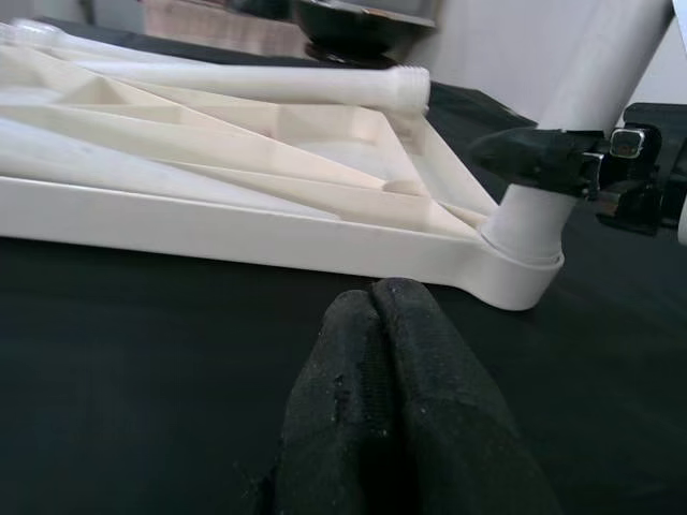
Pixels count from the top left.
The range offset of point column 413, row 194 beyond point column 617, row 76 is 3.1 in.
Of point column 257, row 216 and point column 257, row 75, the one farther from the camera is point column 257, row 75.
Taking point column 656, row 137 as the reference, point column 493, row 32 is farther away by 26.0 in.
